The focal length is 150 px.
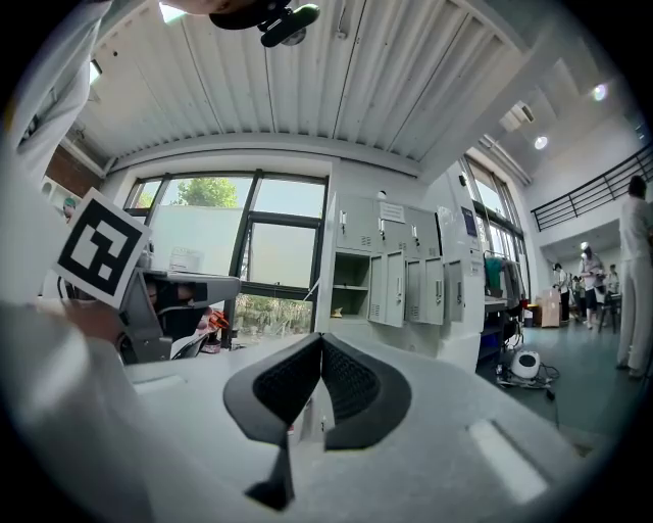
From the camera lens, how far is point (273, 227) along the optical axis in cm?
175.2

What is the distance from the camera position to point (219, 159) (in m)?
1.548

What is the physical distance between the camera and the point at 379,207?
108.0cm

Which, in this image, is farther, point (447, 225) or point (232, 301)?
point (232, 301)

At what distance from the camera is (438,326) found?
0.945m

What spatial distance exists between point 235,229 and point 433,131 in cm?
256.5

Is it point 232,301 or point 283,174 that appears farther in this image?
point 283,174

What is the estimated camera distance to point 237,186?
1.778 metres

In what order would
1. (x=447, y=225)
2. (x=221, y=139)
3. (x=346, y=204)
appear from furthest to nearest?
1. (x=221, y=139)
2. (x=447, y=225)
3. (x=346, y=204)

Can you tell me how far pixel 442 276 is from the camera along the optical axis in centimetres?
79.5

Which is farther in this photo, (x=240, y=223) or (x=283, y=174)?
(x=283, y=174)

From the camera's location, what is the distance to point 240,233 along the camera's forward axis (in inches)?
61.78

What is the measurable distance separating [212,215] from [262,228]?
707mm

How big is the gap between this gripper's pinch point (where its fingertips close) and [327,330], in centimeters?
84.7

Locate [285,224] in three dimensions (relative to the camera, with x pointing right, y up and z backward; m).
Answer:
(-0.450, 0.391, -1.727)

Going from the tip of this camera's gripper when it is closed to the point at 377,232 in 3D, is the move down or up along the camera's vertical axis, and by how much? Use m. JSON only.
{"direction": "up", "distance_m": 0.233}

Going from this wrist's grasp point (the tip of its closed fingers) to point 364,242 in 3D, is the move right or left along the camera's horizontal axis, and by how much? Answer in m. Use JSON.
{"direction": "right", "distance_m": 0.278}

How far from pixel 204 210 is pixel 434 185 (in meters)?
3.167

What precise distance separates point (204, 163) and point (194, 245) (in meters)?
1.125

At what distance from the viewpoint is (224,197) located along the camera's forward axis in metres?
1.728

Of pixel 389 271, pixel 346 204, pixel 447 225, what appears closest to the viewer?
pixel 389 271

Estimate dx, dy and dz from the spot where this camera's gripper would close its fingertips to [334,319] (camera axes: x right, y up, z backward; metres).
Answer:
(0.066, -0.312, -0.776)

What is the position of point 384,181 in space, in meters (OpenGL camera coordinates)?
(0.730, 0.936, -1.697)

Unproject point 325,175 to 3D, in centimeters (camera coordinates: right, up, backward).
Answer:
(2.4, 108.2, -187.0)

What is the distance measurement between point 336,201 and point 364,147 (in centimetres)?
121.1

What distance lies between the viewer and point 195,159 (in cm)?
148.0

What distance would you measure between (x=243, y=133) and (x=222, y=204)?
0.941 metres
